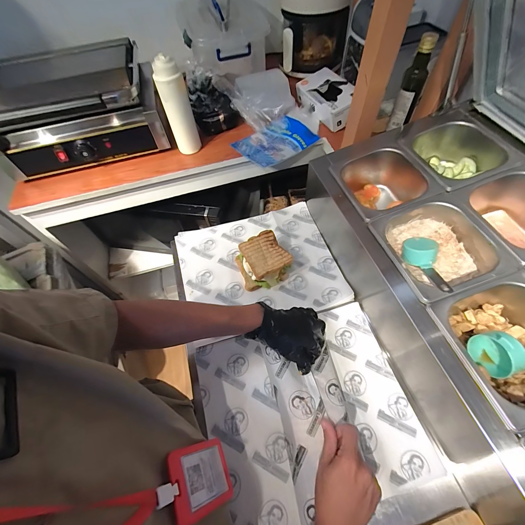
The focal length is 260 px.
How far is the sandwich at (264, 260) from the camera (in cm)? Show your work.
Edges: (244, 281), (292, 256)
True size ≈ 12.4 cm
Size in pixels = √((292 − 244)² + (281 − 256)²) = 54 px
Distance from the camera = focal length × true size ÷ size in pixels = 260 × 12.4 ÷ 54 = 59.7 cm
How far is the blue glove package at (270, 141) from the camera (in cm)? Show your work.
Edges: (231, 145), (319, 138)
True size ≈ 25.2 cm
Size in pixels = √((319 − 231)² + (145 − 138)²) = 88 px
Distance from the camera = focal length × true size ÷ size in pixels = 260 × 25.2 ÷ 88 = 74.5 cm
